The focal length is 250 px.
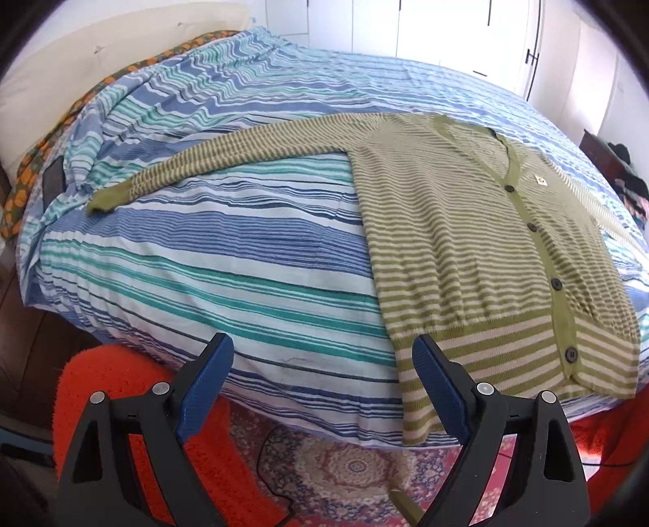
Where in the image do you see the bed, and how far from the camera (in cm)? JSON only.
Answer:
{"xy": [227, 260], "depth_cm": 20.1}

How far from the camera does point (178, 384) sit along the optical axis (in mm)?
69

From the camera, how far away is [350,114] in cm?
40.8

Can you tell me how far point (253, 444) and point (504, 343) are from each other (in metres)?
0.585

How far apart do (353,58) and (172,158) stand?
1.216 m

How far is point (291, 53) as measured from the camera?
882mm

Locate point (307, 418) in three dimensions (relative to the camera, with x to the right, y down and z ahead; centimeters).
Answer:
(-1.1, 11.2, 16.3)

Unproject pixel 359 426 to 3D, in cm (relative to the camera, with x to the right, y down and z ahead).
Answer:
(2.8, 11.6, 15.5)

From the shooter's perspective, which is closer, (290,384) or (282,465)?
(290,384)

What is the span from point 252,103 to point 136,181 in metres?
0.331

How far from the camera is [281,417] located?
17.2 centimetres

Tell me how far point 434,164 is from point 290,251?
0.250 m

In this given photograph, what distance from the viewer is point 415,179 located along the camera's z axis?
27.2 cm

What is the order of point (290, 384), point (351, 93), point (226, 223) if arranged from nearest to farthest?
point (290, 384) < point (226, 223) < point (351, 93)

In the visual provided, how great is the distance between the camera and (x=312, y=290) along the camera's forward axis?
7.31 inches

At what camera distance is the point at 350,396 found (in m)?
0.153

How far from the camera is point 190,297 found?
0.180 meters

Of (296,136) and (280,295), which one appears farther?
(296,136)
